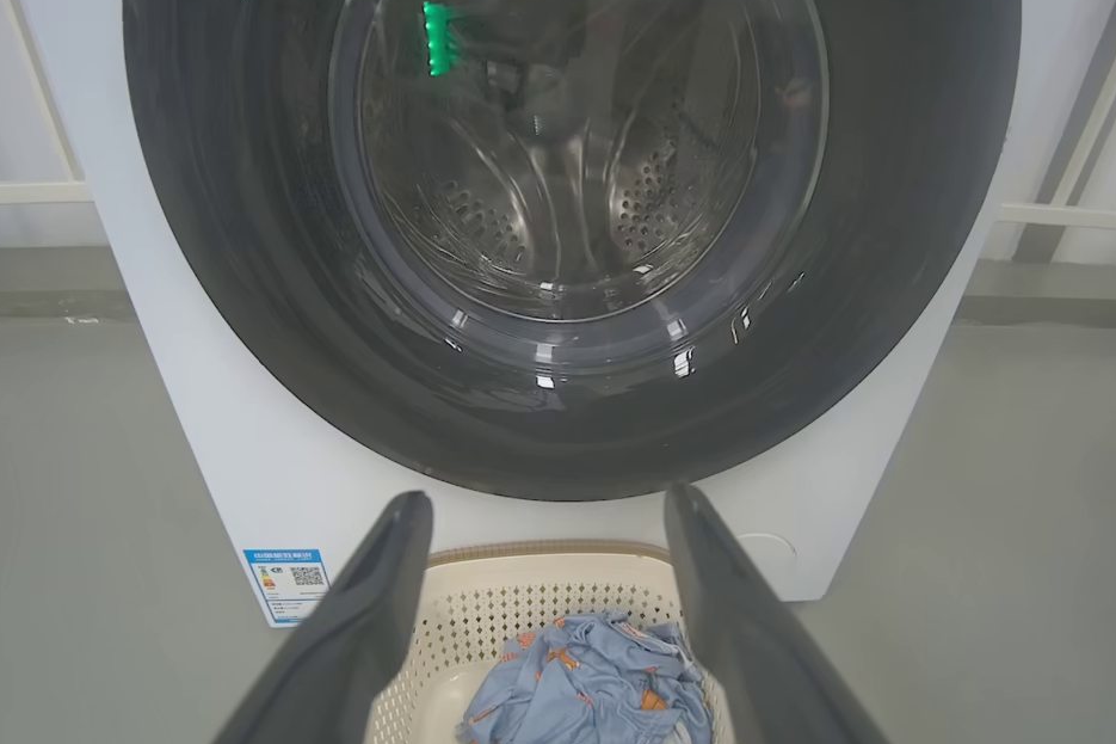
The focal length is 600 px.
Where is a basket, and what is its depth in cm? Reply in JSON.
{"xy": [469, 579], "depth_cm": 52.1}
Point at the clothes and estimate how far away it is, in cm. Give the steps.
Location: (589, 699)
Edges: (456, 725), (706, 697)
Apparent size = √((706 - 456)² + (725 - 697)²) = 252 px
Real size ≈ 19.9 cm
Depth = focal length · real size / apparent size = 600 · 19.9 / 252 = 47.4 cm
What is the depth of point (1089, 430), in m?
0.934
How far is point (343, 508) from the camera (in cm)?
48.2
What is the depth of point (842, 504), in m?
0.536
